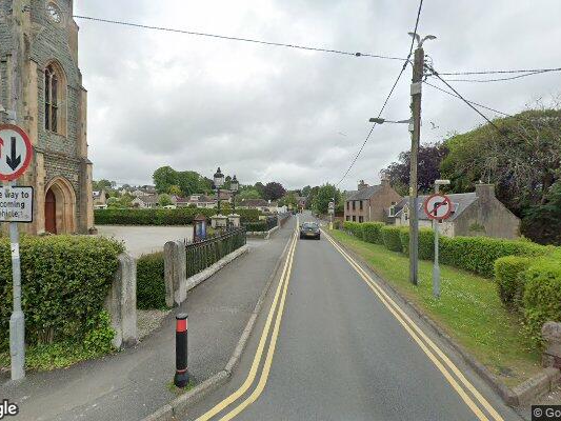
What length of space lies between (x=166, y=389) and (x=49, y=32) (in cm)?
2211

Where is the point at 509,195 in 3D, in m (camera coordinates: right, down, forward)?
(20.59, -1.37, 28.08)

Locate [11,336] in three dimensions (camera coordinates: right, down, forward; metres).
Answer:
(-3.77, 1.76, 4.06)

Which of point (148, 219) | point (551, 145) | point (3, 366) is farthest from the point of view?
point (148, 219)

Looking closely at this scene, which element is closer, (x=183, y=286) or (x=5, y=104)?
(x=183, y=286)

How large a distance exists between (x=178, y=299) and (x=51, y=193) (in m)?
16.9

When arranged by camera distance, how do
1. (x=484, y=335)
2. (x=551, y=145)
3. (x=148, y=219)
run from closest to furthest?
(x=484, y=335)
(x=551, y=145)
(x=148, y=219)

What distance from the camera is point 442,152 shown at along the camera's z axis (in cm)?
4375

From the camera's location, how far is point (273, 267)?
12450mm

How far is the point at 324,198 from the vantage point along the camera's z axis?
72312mm

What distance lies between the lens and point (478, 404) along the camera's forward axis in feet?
12.7

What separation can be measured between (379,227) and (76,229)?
2280 cm

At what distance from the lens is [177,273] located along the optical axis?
23.5 ft

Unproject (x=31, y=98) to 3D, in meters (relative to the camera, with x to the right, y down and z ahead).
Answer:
(-13.13, -5.89, 15.33)

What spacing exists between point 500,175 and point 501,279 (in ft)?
83.2

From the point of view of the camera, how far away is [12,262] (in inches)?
165

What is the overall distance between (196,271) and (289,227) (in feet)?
113

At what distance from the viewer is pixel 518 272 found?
22.4 feet

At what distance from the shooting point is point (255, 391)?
4.03m

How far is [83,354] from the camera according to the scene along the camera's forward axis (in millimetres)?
4601

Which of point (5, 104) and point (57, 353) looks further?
point (5, 104)

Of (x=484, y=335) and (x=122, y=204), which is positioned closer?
(x=484, y=335)

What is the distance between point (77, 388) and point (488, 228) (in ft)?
93.9
